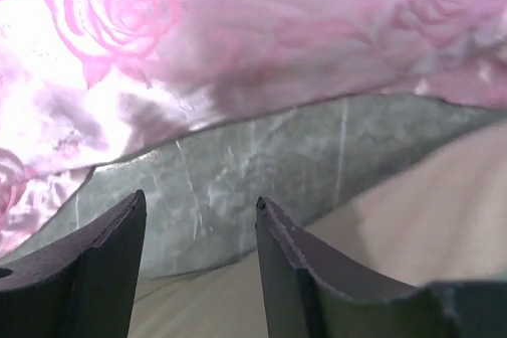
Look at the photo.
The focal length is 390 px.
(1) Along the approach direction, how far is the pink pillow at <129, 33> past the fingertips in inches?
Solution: 7.1 inches
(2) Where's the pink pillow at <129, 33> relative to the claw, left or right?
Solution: left
